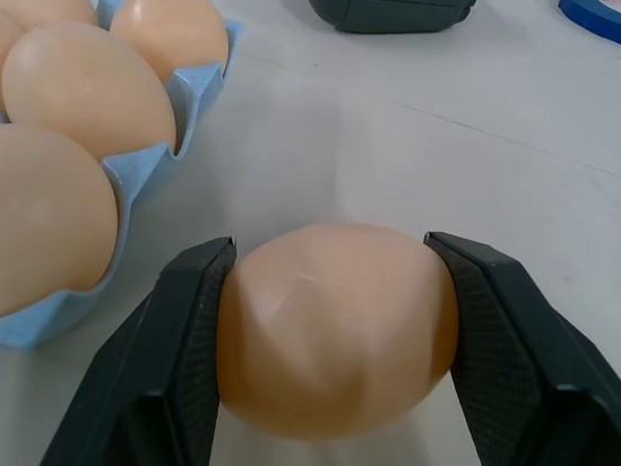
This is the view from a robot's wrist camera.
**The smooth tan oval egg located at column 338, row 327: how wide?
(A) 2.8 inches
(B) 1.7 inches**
B

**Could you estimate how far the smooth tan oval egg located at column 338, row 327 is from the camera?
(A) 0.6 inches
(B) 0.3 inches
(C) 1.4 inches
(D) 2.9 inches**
D

